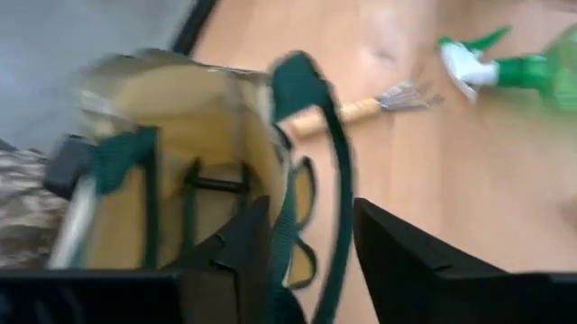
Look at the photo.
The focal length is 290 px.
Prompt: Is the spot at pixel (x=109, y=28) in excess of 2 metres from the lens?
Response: no

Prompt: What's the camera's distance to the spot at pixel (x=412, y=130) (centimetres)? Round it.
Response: about 30 centimetres

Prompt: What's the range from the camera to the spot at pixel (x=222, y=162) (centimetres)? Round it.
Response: about 25 centimetres

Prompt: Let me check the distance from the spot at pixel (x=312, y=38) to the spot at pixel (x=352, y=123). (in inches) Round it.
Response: about 5 inches

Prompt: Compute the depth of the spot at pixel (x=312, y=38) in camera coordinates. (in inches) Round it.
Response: about 14 inches

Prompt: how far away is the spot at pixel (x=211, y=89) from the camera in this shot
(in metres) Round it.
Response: about 0.17 metres

